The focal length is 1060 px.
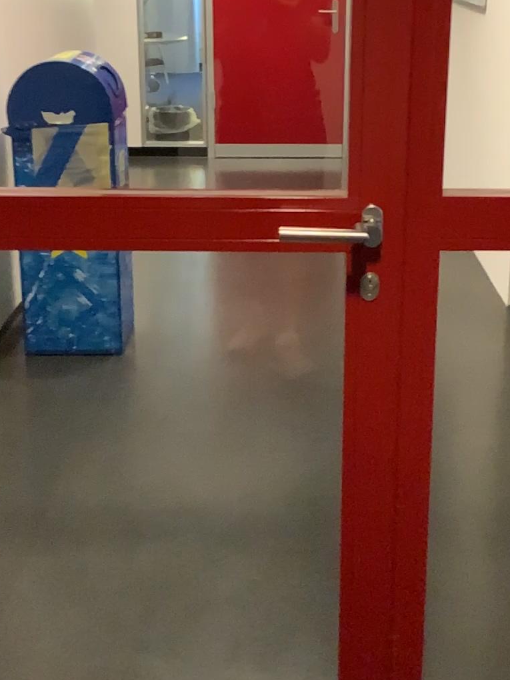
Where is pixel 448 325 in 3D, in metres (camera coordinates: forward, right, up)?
(4.21, 0.77, 0.06)

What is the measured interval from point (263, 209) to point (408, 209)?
0.23 metres

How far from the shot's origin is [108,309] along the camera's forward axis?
4.01m

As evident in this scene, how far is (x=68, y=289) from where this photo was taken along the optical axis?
157 inches

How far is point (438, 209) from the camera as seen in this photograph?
1.66 metres

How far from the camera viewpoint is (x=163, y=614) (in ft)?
8.22

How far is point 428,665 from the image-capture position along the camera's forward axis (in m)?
2.31

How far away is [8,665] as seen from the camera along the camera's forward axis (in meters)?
2.33

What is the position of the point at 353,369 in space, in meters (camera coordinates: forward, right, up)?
(1.77, 0.16, -0.05)

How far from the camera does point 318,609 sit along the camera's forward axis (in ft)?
8.31

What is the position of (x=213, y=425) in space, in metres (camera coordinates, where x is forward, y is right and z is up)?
(3.48, -0.13, -0.27)

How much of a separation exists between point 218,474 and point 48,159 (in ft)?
4.51

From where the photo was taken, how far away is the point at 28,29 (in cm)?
440

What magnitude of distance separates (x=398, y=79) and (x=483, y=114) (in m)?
2.77

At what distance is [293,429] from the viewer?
3.45m
